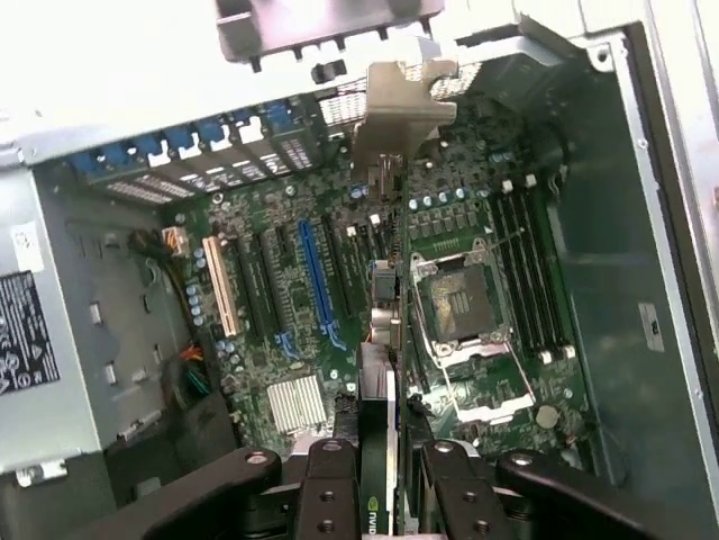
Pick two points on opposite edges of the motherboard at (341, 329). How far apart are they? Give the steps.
Real size ≈ 30.7 cm
Edge pixels: (221, 370), (555, 258)
Apparent size = √((555 - 221)² + (370 - 258)²) = 352 px
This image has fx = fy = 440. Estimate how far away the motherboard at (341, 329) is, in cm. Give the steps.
Distance from the camera = focal length × real size / apparent size = 440 × 30.7 / 352 = 38.4 cm
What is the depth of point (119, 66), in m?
0.397
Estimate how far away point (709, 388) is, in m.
0.234
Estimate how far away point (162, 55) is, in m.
0.399
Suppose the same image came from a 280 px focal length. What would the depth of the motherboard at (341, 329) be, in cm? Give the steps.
Distance from the camera = focal length × real size / apparent size = 280 × 30.7 / 352 = 24.4 cm
